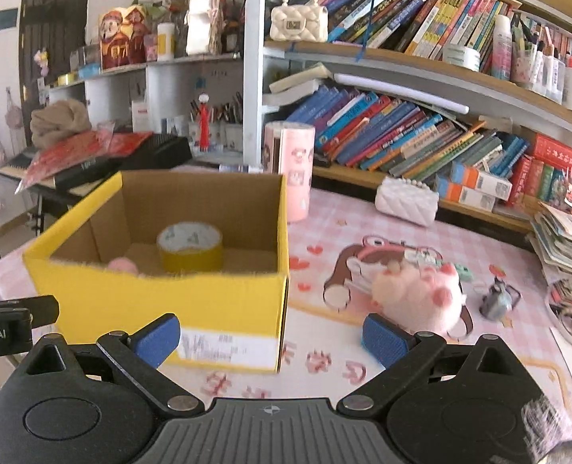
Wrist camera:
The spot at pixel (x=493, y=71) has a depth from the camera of 0.44 metres.
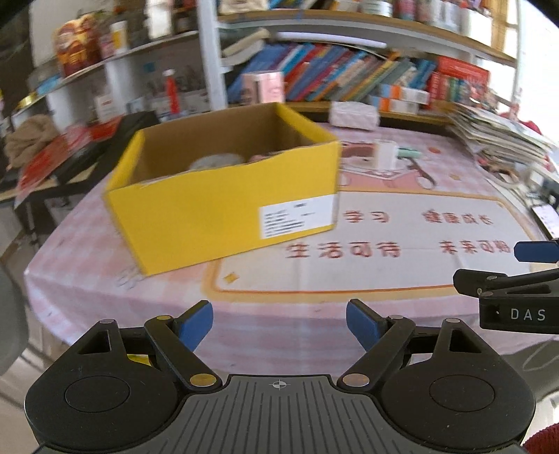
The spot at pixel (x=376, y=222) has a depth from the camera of 0.33 metres.
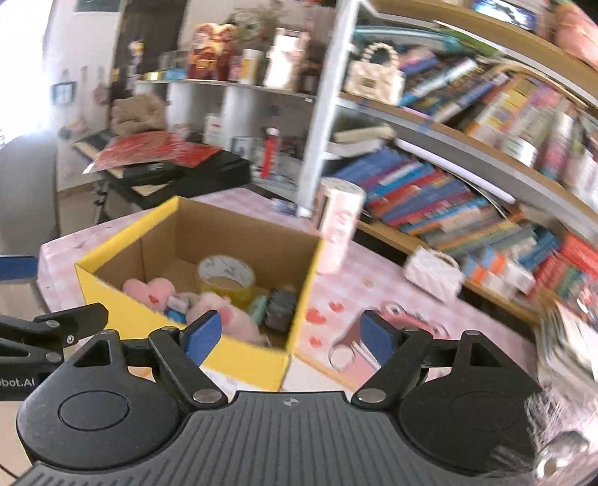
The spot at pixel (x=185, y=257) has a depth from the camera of 0.45 metres.
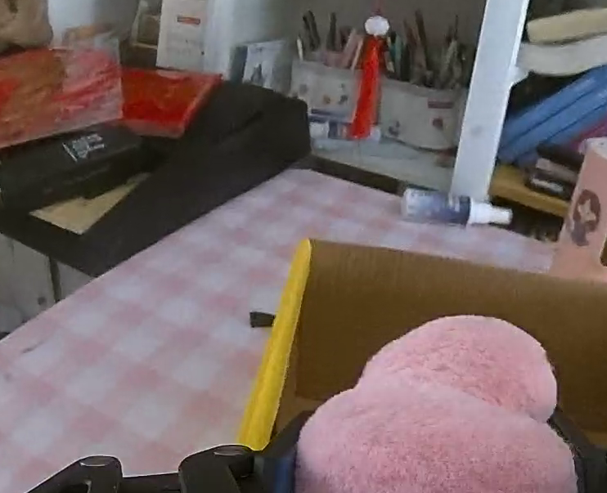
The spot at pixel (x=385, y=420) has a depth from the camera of 0.11 metres.
